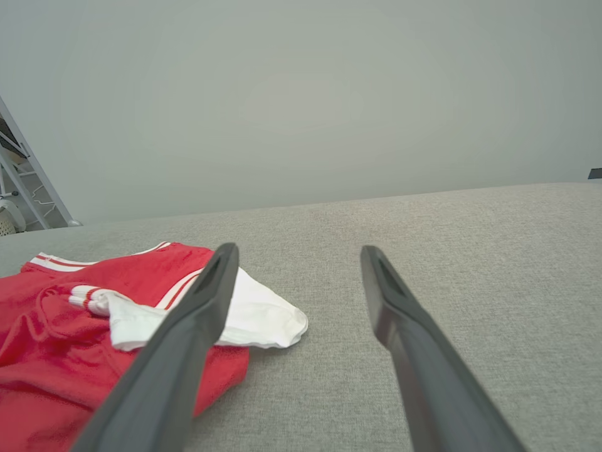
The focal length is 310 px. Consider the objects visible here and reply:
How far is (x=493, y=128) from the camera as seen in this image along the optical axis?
502 mm

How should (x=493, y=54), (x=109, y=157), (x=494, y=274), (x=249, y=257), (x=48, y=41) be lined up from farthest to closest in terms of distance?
(x=109, y=157), (x=48, y=41), (x=493, y=54), (x=249, y=257), (x=494, y=274)

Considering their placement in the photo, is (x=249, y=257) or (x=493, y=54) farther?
(x=493, y=54)

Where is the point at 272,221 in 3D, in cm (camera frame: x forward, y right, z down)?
(35.9, -3.4, -0.5)

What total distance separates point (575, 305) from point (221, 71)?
0.53 metres

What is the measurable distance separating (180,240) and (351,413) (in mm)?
254

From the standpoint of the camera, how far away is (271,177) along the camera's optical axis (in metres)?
0.59

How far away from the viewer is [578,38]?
42.6 cm

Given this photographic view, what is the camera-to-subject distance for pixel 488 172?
0.54 metres

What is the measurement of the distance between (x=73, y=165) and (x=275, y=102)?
472 mm

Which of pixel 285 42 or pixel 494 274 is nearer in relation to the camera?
pixel 494 274

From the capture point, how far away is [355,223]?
0.34 metres

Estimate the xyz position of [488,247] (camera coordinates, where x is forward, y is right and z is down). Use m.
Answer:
(0.277, 0.165, 0.019)

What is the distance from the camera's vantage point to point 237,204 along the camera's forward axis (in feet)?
2.10

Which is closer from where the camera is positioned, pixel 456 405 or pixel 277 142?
pixel 456 405

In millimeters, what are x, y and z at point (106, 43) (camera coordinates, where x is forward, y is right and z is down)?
(495, -328, -309)

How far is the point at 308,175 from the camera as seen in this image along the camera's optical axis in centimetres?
58.4

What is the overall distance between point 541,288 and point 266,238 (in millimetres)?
235

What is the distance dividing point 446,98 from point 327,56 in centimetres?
19.7

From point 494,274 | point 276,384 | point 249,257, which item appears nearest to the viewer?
point 276,384

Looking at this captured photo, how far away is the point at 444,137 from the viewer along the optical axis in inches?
20.40

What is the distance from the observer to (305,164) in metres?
0.57

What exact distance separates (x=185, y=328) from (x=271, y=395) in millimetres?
134
